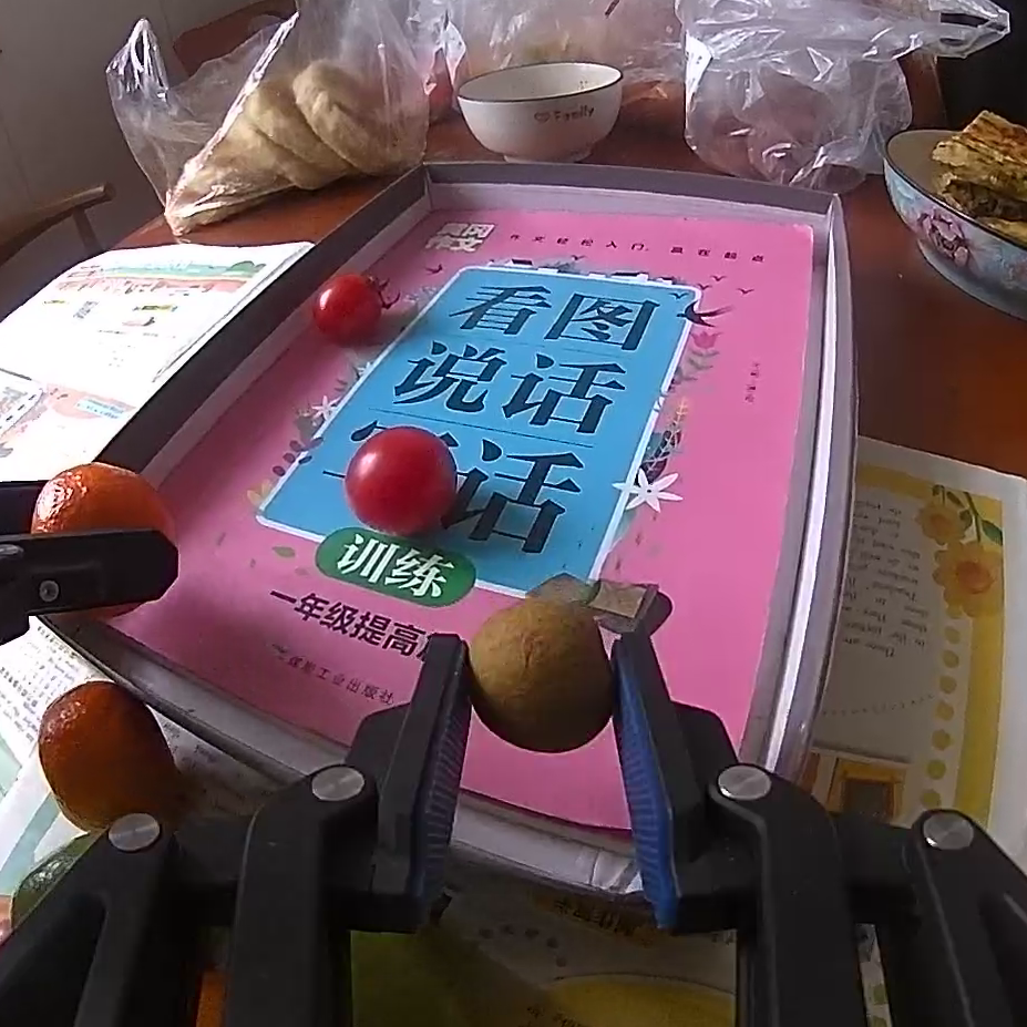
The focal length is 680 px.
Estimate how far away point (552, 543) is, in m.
0.19
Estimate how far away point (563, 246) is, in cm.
32.0
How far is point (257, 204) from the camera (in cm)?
45.0
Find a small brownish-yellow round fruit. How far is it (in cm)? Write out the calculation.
Pixel: (542, 675)
Edges: (541, 599), (541, 751)
Apparent size = 751 − 599 = 152 px
True size ≈ 2.6 cm
Distance from the camera = focal length × true size ÷ apparent size = 680 × 2.6 ÷ 152 = 11.6 cm
